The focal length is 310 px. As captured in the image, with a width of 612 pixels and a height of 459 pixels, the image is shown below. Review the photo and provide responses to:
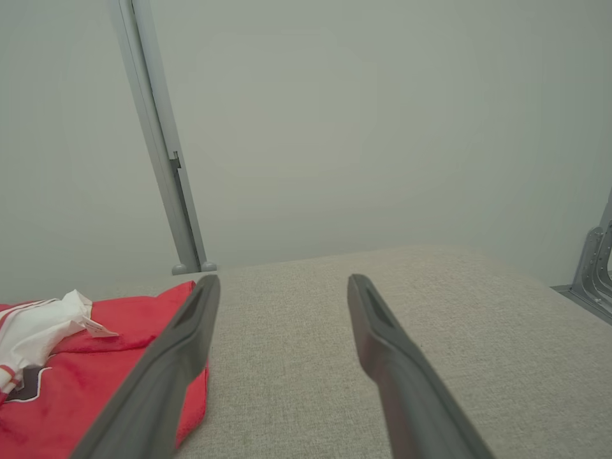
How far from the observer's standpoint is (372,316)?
84mm

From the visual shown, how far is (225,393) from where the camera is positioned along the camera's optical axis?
0.220 meters

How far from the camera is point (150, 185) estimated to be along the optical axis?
2.216 ft

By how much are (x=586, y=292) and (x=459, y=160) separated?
1.636 feet

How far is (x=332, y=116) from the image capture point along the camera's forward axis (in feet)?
2.201

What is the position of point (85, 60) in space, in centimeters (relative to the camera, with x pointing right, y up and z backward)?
(-42.0, 32.2, -57.8)

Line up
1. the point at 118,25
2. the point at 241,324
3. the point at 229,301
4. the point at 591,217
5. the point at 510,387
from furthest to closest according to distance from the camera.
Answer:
1. the point at 591,217
2. the point at 118,25
3. the point at 229,301
4. the point at 241,324
5. the point at 510,387

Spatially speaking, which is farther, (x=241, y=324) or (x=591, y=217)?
(x=591, y=217)

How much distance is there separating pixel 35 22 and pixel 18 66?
8.7 centimetres

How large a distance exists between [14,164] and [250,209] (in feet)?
1.660

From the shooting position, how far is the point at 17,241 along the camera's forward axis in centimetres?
65.8

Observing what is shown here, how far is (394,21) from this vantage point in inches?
24.65

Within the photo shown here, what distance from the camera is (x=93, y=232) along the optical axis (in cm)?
68.4

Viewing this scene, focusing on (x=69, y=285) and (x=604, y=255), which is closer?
(x=69, y=285)

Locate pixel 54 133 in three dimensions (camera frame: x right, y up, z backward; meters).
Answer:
(-0.513, 0.198, -0.606)

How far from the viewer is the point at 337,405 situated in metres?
0.210

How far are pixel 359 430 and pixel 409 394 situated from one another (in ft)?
0.531

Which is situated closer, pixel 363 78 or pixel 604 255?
pixel 363 78

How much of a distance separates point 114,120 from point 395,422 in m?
0.738

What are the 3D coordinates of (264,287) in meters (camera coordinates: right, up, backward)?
(-0.051, -0.071, -0.376)

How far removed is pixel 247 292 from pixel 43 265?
645 mm

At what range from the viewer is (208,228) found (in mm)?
721

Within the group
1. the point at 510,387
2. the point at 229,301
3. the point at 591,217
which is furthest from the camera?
the point at 591,217
